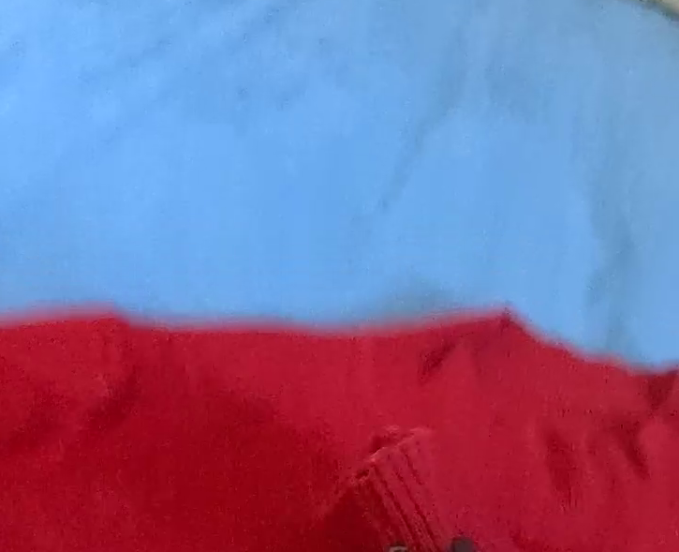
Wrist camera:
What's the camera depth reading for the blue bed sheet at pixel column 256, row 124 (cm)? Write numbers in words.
thirty-four centimetres

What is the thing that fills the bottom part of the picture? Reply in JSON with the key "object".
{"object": "red garment"}

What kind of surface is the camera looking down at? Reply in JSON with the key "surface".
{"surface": "light blue fabric"}

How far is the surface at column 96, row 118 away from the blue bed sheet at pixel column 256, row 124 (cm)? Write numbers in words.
eight centimetres

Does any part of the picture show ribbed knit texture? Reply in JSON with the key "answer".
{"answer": "yes"}

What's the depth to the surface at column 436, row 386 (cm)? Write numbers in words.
twenty-four centimetres

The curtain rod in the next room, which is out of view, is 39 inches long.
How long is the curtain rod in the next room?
The curtain rod in the next room is 39 inches long.

